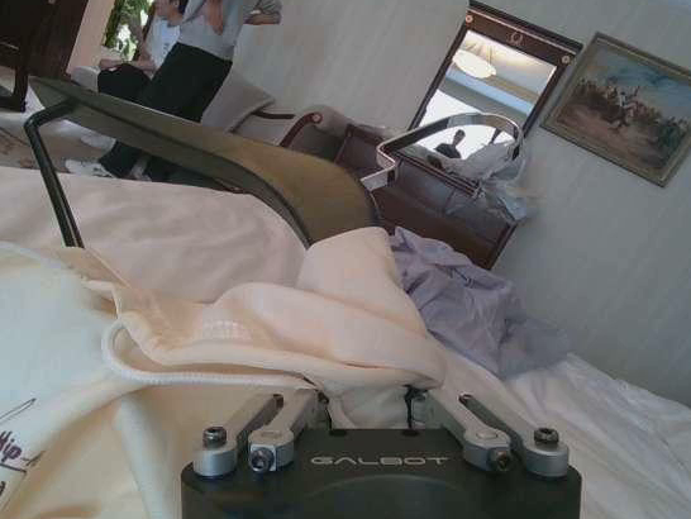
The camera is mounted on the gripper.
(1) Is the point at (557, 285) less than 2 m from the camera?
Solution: No.
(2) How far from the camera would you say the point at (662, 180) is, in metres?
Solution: Approx. 2.90 m.
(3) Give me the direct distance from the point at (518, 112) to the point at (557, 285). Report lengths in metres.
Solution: Approx. 1.11 m.
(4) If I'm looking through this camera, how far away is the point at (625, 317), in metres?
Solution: Approx. 3.02 m.
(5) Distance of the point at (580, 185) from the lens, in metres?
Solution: Approx. 3.06 m.
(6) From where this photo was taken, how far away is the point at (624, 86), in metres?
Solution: Approx. 2.93 m.
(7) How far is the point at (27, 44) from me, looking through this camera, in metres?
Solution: Approx. 3.15 m.
